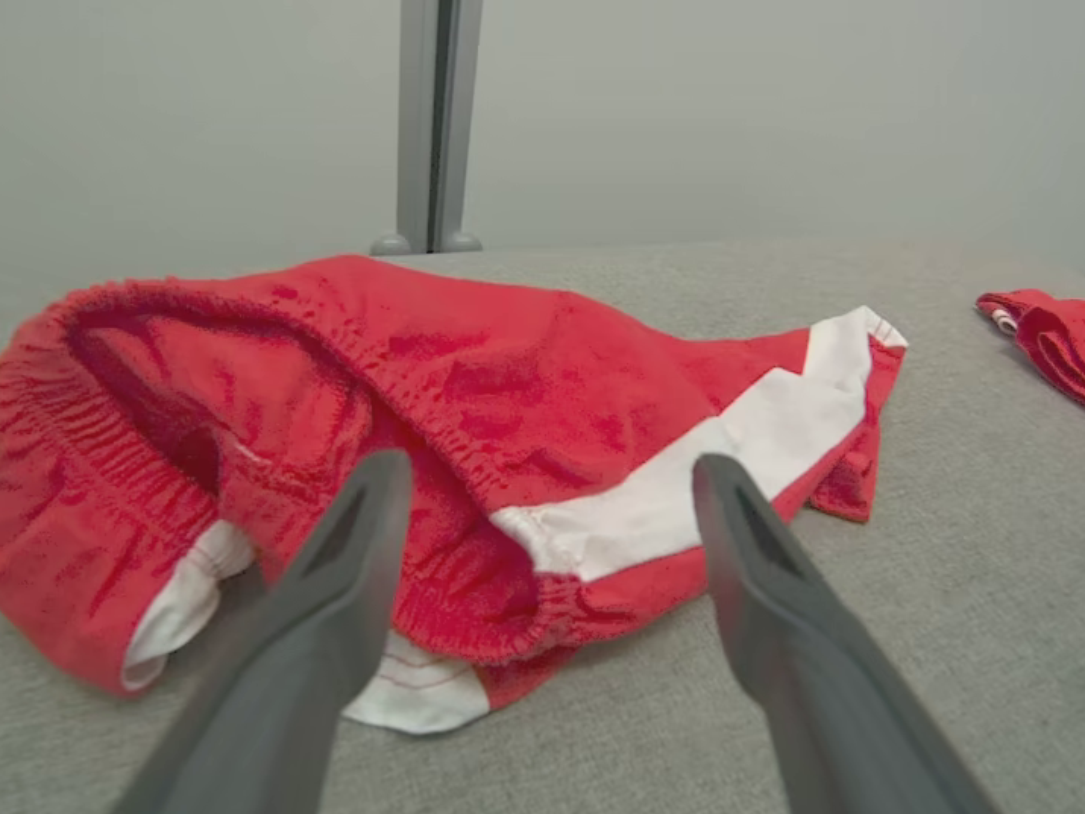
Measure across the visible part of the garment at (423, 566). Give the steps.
Physical size ≈ 13.1 cm
Opposite edges: (407, 730), (453, 280)
Size in pixels = √((453 − 407)² + (730 − 280)²) = 452 px
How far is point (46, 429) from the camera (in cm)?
16.7
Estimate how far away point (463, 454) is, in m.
0.18
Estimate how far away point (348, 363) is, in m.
0.18
